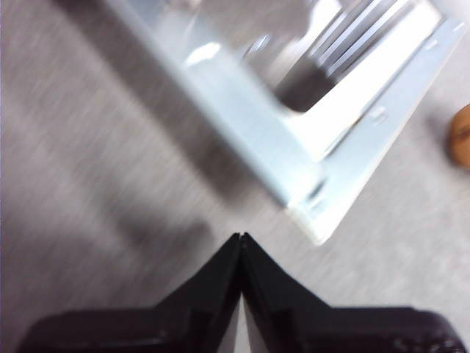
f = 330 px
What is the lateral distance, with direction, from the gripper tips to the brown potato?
181 mm to the right

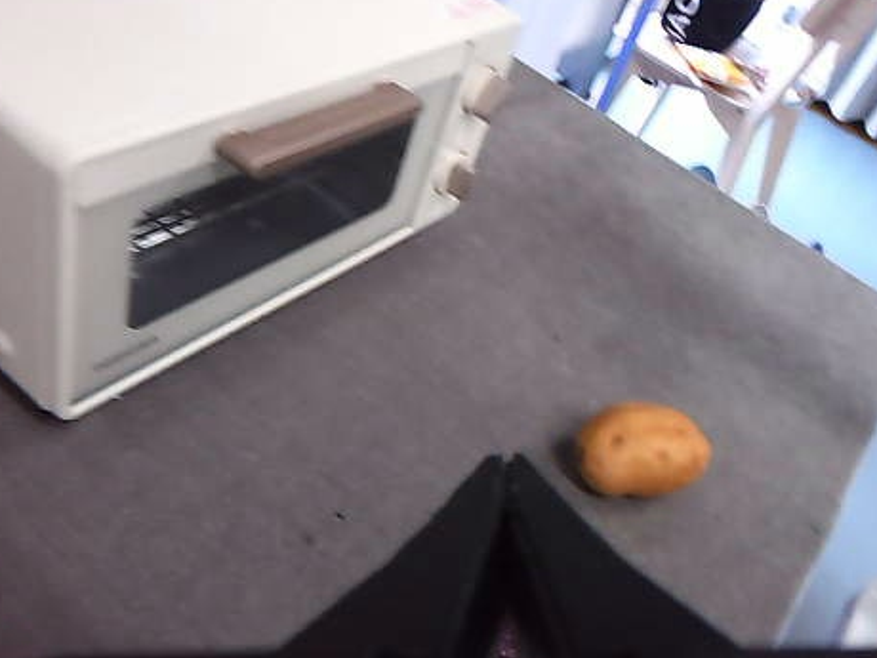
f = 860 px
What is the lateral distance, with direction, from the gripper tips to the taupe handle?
118 mm to the left

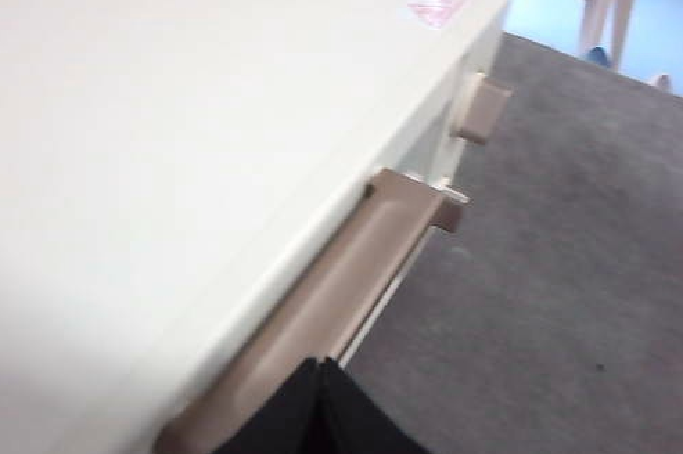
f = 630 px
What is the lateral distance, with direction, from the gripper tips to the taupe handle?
2 mm to the right

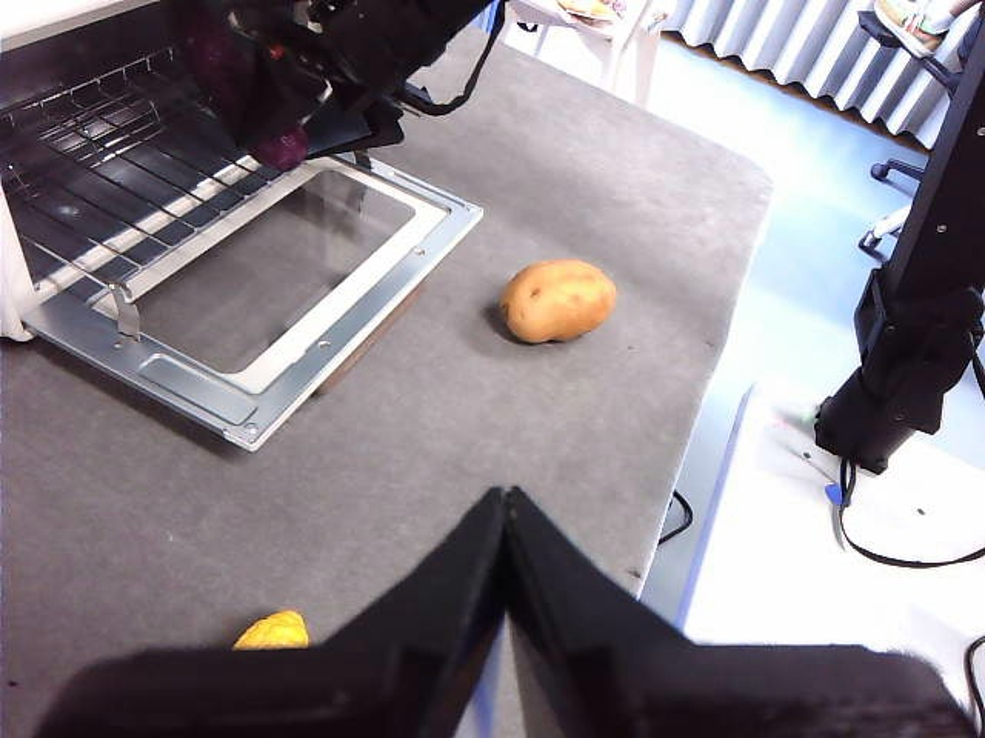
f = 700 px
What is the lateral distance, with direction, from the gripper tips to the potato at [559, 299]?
40 mm to the right

